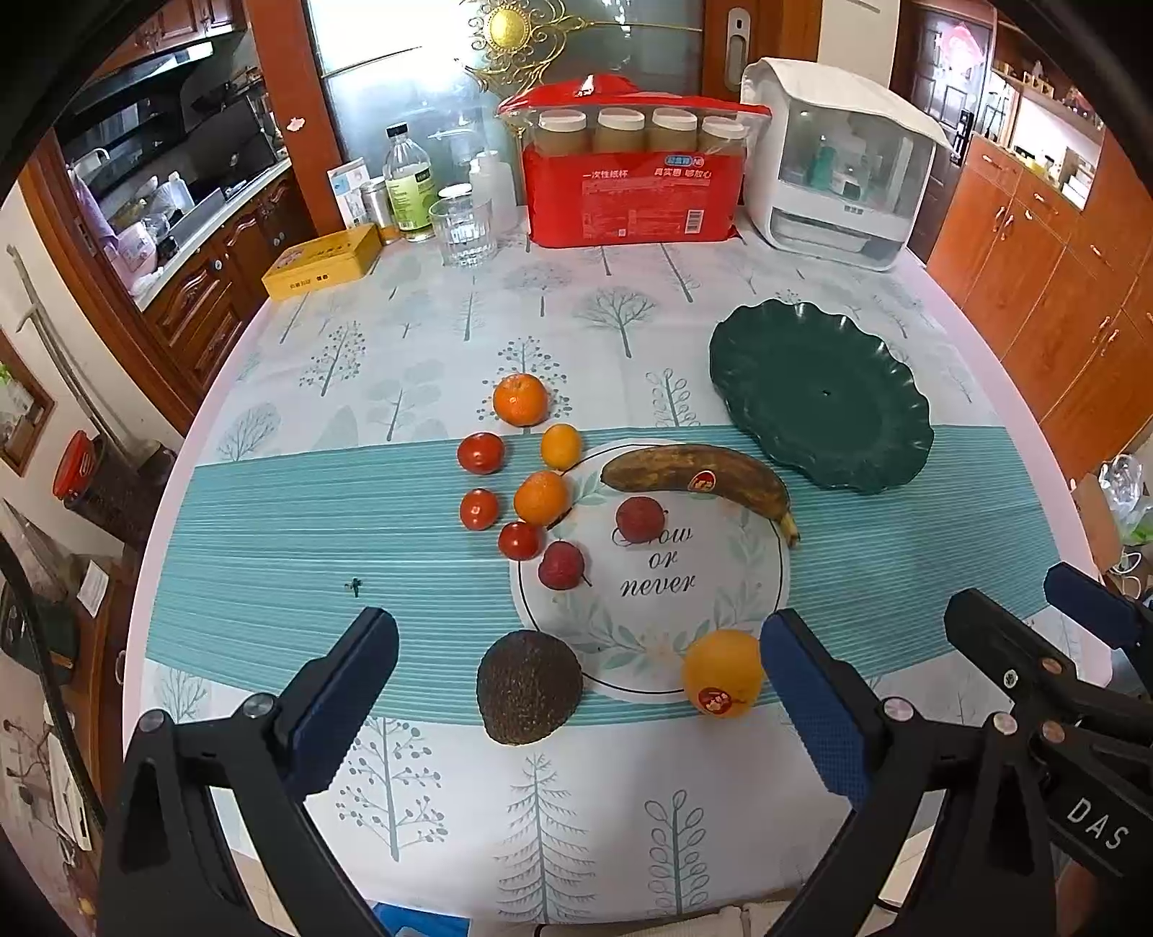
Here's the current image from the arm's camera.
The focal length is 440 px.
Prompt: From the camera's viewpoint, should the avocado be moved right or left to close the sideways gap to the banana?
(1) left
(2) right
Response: 2

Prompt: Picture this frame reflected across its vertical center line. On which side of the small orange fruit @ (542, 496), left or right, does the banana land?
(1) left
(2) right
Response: 1

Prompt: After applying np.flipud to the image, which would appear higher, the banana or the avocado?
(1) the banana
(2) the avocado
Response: 2

